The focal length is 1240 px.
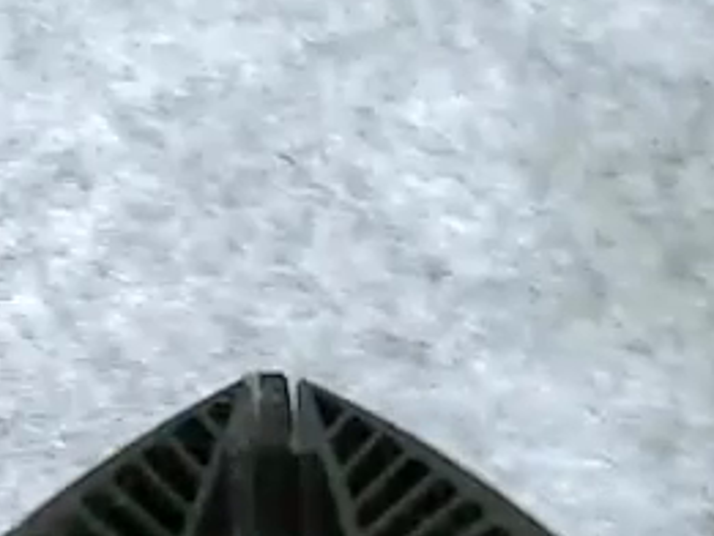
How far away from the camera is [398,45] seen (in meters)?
0.173

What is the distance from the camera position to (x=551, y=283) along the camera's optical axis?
19.0 cm

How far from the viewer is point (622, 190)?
0.608ft

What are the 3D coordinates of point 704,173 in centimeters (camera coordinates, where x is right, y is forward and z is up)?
(5.2, 18.5, 1.4)

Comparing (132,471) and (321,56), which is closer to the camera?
(132,471)

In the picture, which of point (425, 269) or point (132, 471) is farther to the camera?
point (425, 269)

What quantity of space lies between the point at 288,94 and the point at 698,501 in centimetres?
9.8

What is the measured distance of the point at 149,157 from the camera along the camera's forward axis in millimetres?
177

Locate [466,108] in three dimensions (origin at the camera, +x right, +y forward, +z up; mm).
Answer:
(16, 178, 23)

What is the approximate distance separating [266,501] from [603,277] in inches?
3.33

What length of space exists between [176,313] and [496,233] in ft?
0.163

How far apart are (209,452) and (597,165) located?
8.5 cm

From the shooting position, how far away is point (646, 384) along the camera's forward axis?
0.654 feet

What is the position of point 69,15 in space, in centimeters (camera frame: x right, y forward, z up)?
(-3.9, 16.8, 3.4)

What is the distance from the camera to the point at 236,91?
17.4 centimetres

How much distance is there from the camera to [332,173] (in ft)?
0.590

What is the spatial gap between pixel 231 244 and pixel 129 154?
20mm

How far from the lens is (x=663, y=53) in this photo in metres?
0.177

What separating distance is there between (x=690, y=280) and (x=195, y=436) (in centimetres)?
9.7

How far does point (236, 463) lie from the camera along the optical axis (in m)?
0.121
